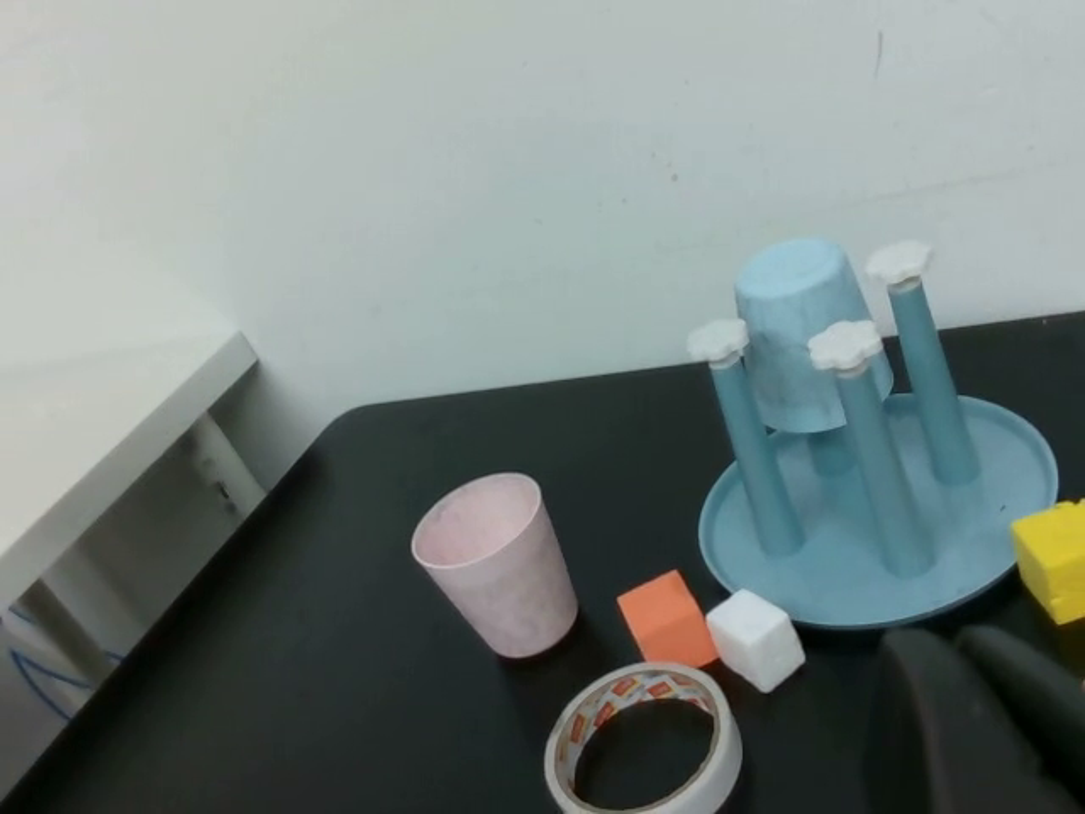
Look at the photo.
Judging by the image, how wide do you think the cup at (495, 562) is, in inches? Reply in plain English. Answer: The breadth of the cup at (495, 562) is about 2.5 in.
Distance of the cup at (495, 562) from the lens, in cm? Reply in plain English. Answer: The cup at (495, 562) has a depth from the camera of 50.2 cm.
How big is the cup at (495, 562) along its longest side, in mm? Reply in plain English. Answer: The real-world length of the cup at (495, 562) comes to approximately 99 mm.
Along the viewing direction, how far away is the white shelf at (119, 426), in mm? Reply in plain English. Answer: The camera sees the white shelf at (119, 426) at a depth of 905 mm.
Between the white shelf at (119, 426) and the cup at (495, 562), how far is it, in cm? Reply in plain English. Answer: Taking depth into account, the cup at (495, 562) and the white shelf at (119, 426) are 53.4 cm apart.
